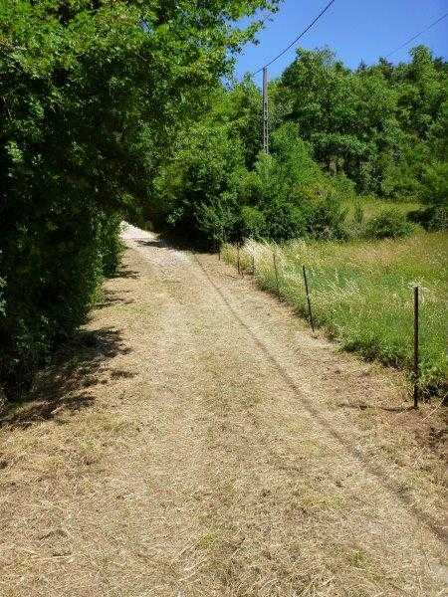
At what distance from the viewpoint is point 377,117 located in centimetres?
3916

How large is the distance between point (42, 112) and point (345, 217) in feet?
68.4

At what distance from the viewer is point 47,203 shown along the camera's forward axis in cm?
639

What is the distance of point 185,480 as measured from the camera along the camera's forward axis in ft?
16.4

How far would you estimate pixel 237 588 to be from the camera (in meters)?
3.58

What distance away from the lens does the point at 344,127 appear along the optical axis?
39.2 metres

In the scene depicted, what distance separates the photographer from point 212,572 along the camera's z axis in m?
3.75

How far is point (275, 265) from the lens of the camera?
13289mm

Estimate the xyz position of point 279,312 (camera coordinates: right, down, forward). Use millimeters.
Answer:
(1302, 340, 11242)

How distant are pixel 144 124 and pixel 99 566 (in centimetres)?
648

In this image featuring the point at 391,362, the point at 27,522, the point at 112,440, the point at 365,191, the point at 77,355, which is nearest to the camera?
the point at 27,522

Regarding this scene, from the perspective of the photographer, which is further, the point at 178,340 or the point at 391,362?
the point at 178,340

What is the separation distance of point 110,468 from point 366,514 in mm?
2717

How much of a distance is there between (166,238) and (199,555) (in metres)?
24.0

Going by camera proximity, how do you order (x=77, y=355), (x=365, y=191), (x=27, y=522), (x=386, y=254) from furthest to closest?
(x=365, y=191) → (x=386, y=254) → (x=77, y=355) → (x=27, y=522)

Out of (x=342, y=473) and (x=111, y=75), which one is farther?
(x=111, y=75)

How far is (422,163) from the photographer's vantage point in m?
34.7

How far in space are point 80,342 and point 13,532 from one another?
538 centimetres

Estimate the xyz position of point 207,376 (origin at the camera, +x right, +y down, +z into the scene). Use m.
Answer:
(-0.27, 1.26, 7.70)

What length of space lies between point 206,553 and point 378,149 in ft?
137

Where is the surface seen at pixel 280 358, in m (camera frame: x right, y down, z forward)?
(0.99, 1.06, 8.42)

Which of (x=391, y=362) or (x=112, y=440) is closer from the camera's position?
(x=112, y=440)

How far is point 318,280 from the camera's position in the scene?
12242 mm
